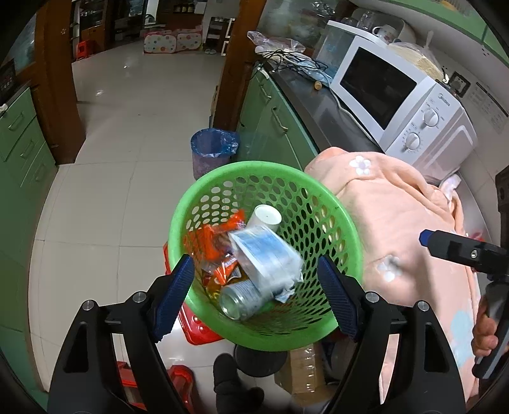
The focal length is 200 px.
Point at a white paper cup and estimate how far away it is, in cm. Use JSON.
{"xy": [266, 218], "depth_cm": 34.7}
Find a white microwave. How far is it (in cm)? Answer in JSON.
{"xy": [401, 105], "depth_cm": 30.2}
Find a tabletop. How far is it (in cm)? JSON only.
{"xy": [305, 96], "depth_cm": 47.9}
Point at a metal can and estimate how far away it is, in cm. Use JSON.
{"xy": [242, 301], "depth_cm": 25.3}
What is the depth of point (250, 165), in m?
0.30
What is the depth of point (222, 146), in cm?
106.9
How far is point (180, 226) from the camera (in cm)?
21.2
